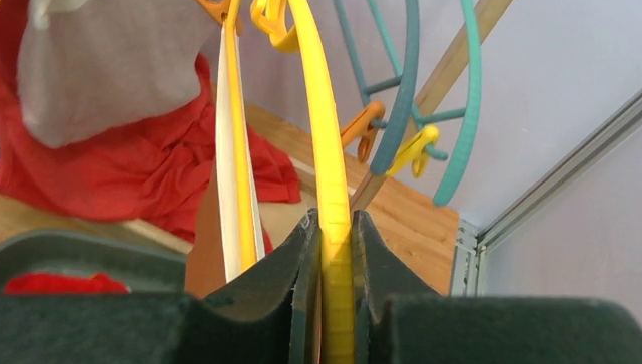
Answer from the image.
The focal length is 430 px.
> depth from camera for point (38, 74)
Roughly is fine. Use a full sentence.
The range from the camera to point (38, 74) is 39 centimetres.
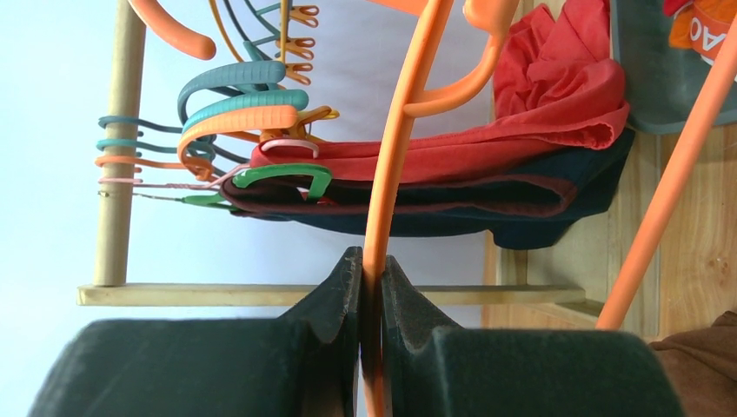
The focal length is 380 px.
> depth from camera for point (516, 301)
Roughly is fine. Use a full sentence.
The range from the camera to point (516, 301) is 46 centimetres.
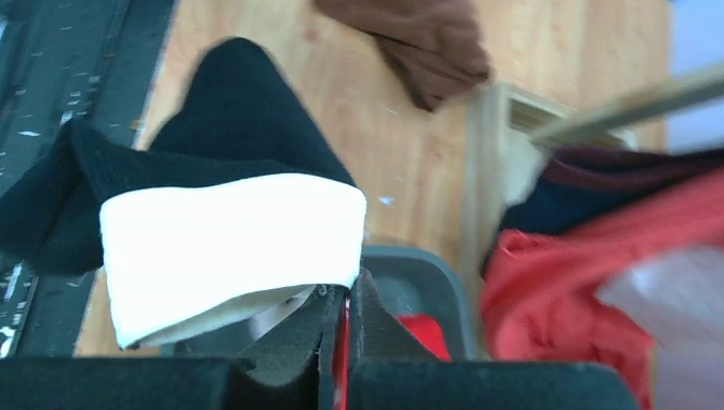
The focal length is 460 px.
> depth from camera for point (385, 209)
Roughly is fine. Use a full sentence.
The range from the camera to point (385, 209) is 46 centimetres.
